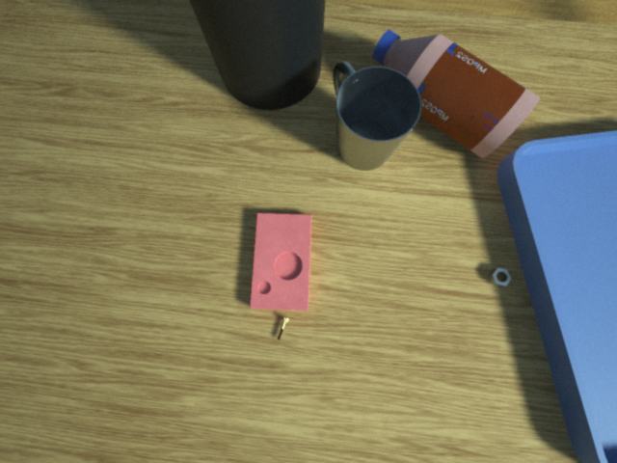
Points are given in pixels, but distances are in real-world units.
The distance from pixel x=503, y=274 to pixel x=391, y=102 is 204 millimeters.
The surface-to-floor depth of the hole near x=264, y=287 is 4 millimeters.
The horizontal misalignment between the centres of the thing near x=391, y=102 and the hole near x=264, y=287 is 188 millimeters.
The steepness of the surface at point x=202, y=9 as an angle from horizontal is 89 deg.
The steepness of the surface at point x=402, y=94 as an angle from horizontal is 86 deg.
